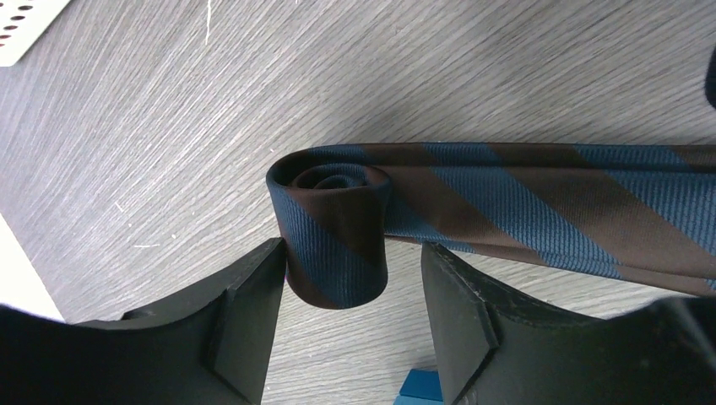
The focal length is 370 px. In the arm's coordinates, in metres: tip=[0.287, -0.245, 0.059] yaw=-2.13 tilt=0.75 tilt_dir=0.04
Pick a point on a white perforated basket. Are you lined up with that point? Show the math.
White perforated basket: pixel (30, 20)
Spot straight below the gripper: (350, 248)
Offset right in the picture ~ -0.266 m
Offset up in the picture ~ 0.112 m
Picture right, in the arm's axes = (cos(yaw), sin(yaw)) = (cos(-2.13), sin(-2.13)) = (-0.531, -0.848)
Picture up, in the arm's axes = (-sin(yaw), cos(yaw)) = (0.848, -0.531)
Move = offset right * picture right + offset up * picture up = -0.266 * (-0.531, -0.848) + 0.112 * (0.848, -0.531) = (0.236, 0.166) m
Goal = tip + move = (0.287, -0.245) + (0.236, 0.166) = (0.523, -0.079) m
Length of the move = sqrt(0.236**2 + 0.166**2) = 0.289 m
Lined up (within 0.02 m)? 0.289 >= 0.02, so no
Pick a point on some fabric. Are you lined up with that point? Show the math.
Fabric: pixel (593, 210)
Spot straight below the gripper: (350, 248)
Offset right in the picture ~ 0.085 m
Offset up in the picture ~ 0.020 m
Picture right, in the arm's axes = (cos(yaw), sin(yaw)) = (cos(-2.13), sin(-2.13)) = (-0.531, -0.848)
Picture up, in the arm's axes = (-sin(yaw), cos(yaw)) = (0.848, -0.531)
Move = offset right * picture right + offset up * picture up = 0.085 * (-0.531, -0.848) + 0.020 * (0.848, -0.531) = (-0.028, -0.083) m
Goal = tip + move = (0.287, -0.245) + (-0.028, -0.083) = (0.259, -0.328) m
Length of the move = sqrt((-0.028)**2 + (-0.083)**2) = 0.088 m
Lined up (within 0.02 m)? 0.088 >= 0.02, so no
